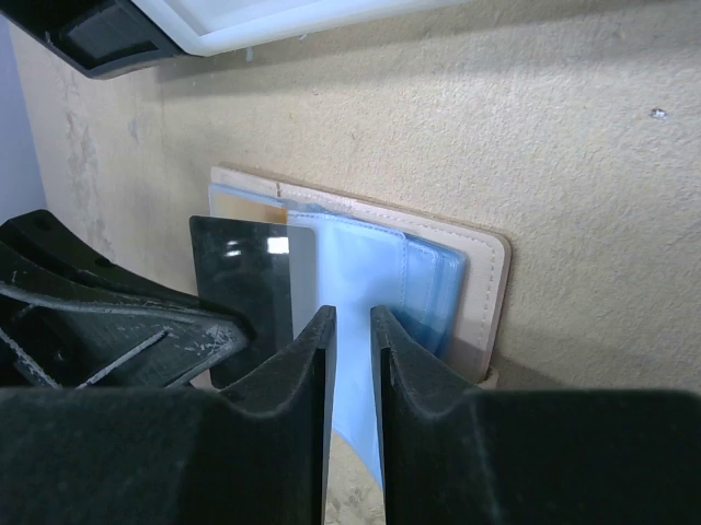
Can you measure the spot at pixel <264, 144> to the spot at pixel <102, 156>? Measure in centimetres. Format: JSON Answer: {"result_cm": 23.4}
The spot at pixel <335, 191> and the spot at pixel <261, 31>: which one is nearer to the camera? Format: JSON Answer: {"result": "spot at pixel <261, 31>"}
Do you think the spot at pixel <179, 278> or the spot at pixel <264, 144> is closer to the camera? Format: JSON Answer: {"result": "spot at pixel <264, 144>"}
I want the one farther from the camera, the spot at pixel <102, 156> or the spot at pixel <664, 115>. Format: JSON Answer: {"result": "spot at pixel <102, 156>"}
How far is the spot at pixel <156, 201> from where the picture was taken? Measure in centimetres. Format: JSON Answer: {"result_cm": 28.8}
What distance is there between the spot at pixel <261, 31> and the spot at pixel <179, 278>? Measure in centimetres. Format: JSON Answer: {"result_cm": 20.9}
